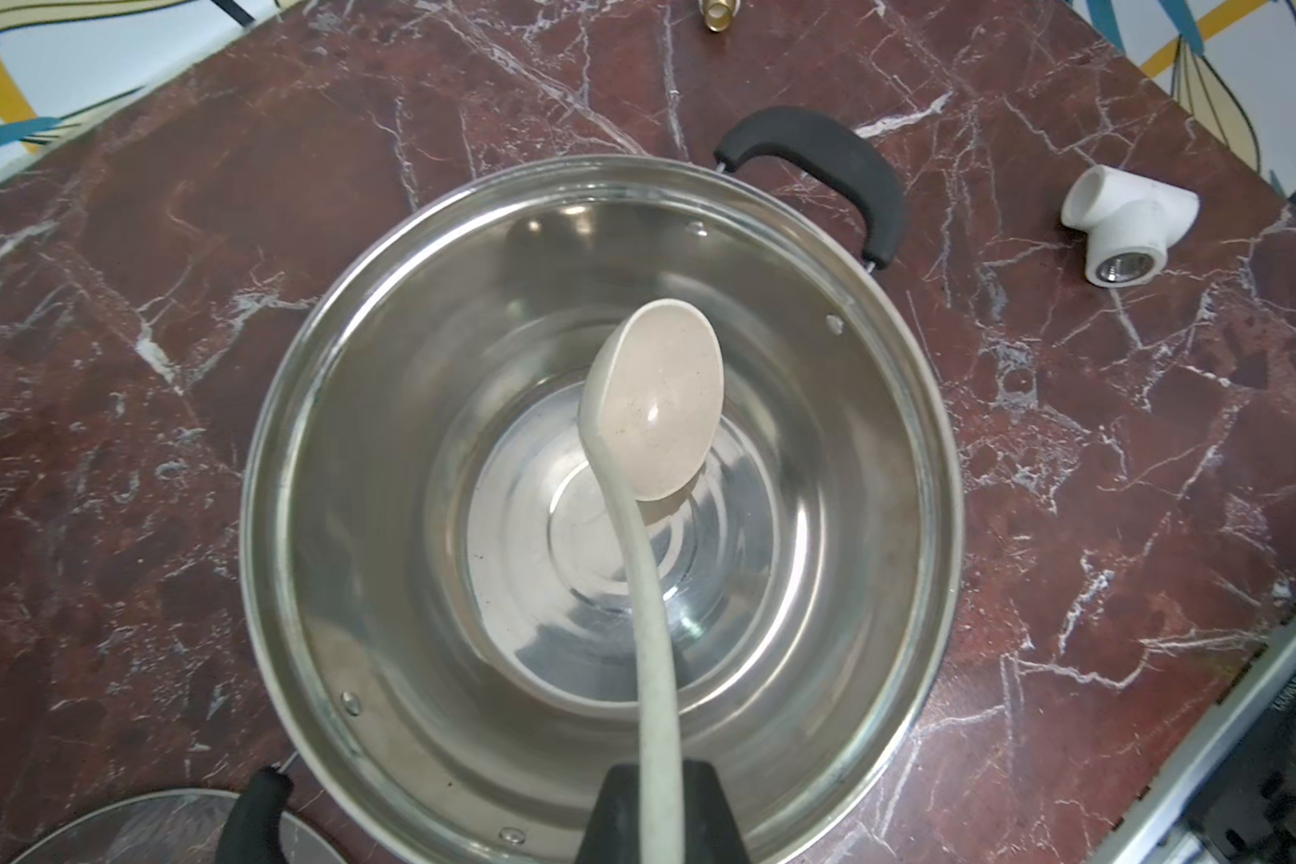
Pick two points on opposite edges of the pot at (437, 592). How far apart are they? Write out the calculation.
Physical size: about 25.8 cm
Edges: (244, 599), (954, 451)
Size in the image = sqrt((954 - 244)^2 + (599 - 451)^2) = 725 px
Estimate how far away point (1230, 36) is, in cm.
39.7
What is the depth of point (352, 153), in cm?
35.6
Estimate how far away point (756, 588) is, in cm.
30.5
